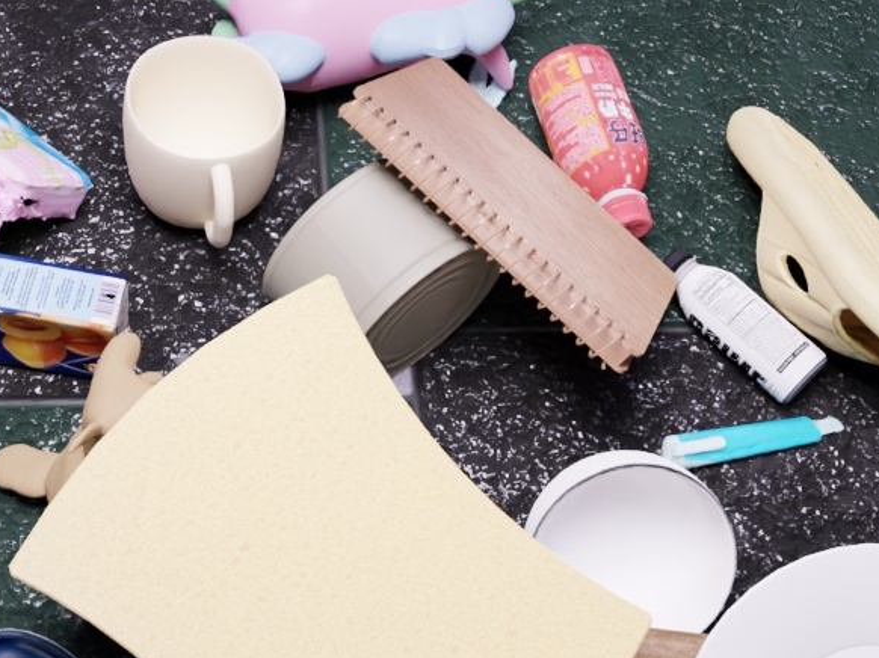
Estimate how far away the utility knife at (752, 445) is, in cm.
84.5
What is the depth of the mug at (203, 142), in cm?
85.6
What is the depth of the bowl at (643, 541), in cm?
75.8
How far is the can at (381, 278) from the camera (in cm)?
81.1
